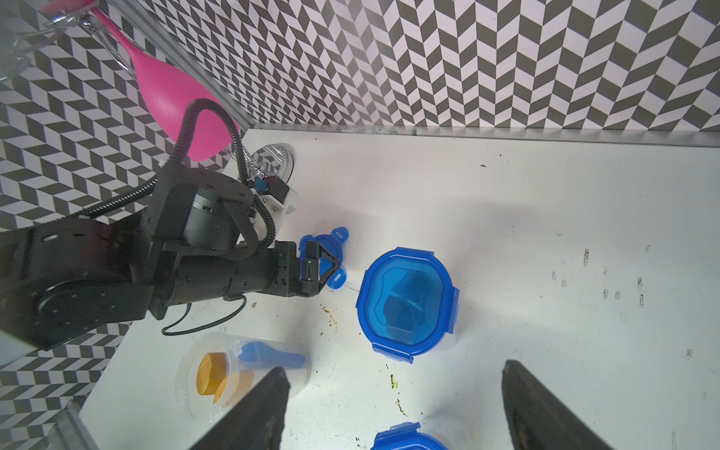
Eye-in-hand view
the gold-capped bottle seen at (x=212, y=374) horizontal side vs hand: left
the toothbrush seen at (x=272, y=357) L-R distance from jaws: left by 13.6 centimetres
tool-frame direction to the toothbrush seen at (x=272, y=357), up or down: down
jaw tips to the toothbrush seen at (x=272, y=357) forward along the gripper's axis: 15.2 centimetres
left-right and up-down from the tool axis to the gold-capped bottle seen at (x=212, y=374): left by 19.7 centimetres; down by 17.6 centimetres
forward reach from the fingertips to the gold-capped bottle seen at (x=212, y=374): 12.9 centimetres
